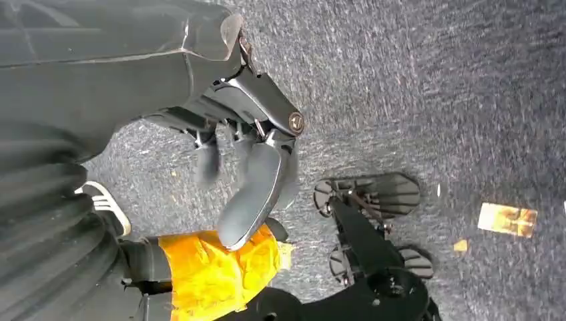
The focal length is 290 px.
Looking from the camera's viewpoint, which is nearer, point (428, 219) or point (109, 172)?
point (428, 219)

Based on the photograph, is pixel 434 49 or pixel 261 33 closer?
pixel 434 49

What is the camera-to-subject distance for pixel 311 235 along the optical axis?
73.6 centimetres

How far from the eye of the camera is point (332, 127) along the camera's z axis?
2.117ft

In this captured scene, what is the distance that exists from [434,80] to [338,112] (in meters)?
0.196

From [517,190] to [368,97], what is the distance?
32.4 centimetres

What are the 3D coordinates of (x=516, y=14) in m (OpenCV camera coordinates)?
(0.377, -0.242, 0.464)

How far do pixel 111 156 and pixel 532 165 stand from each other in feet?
3.992

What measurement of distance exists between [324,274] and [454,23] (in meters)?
0.628

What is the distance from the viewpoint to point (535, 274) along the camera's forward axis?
53.7cm

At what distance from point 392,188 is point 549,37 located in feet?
1.167

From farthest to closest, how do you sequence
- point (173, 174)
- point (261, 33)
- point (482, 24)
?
point (173, 174), point (261, 33), point (482, 24)

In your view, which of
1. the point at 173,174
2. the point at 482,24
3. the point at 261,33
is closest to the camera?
the point at 482,24

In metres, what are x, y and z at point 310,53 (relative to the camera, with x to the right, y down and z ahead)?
(0.050, -0.238, 0.630)

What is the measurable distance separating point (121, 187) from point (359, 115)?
0.919 meters

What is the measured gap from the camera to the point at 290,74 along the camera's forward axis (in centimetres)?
66.1

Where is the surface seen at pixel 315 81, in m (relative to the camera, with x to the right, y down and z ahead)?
(0.062, -0.178, 0.640)

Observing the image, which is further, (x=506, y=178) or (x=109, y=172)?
(x=109, y=172)

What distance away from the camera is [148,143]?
945mm

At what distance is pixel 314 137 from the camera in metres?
0.670

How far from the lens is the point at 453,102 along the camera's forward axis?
531 millimetres

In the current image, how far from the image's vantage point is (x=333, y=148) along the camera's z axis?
0.656m

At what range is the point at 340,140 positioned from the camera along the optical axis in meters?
0.644
